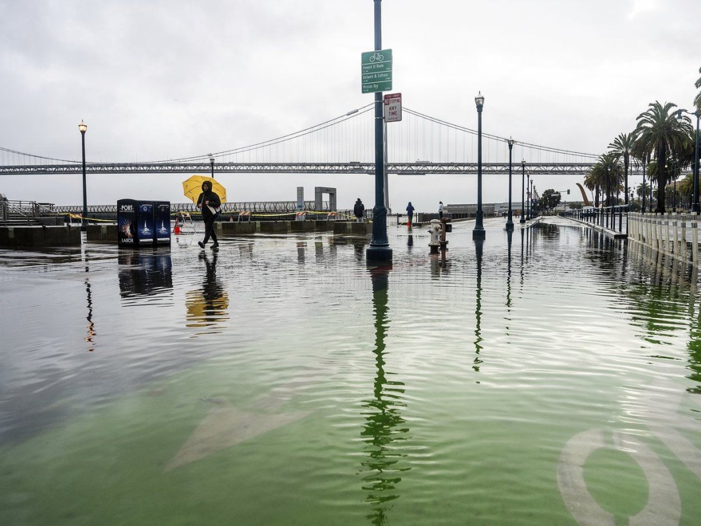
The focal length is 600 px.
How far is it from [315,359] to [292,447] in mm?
1789

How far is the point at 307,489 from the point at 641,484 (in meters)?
1.47

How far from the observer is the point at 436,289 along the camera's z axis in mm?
9234

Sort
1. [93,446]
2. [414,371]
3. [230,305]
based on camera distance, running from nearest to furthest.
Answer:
[93,446] < [414,371] < [230,305]

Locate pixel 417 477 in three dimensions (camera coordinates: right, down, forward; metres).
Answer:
(0.31, 0.98, 2.71)

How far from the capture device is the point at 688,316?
6.65 m

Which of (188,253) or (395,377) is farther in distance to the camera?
(188,253)

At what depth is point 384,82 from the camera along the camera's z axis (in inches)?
571

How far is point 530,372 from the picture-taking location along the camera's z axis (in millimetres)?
4350

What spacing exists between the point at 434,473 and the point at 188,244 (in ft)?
72.2

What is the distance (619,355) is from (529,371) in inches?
40.1

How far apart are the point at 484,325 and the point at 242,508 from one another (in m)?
4.17

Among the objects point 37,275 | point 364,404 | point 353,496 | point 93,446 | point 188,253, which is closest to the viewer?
point 353,496

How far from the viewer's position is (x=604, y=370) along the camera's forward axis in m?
4.42

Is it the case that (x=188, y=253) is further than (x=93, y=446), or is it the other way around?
(x=188, y=253)

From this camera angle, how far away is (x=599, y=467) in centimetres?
276

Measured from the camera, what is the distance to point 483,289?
912 cm

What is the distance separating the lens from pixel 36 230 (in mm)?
21975

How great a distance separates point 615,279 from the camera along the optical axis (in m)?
10.3

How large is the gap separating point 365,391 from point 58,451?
183cm

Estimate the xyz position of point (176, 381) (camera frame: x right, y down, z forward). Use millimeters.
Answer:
(-1246, 850, 4323)

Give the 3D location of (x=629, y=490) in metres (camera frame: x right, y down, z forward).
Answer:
(1.20, 0.98, 2.53)

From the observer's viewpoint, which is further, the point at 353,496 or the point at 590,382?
the point at 590,382
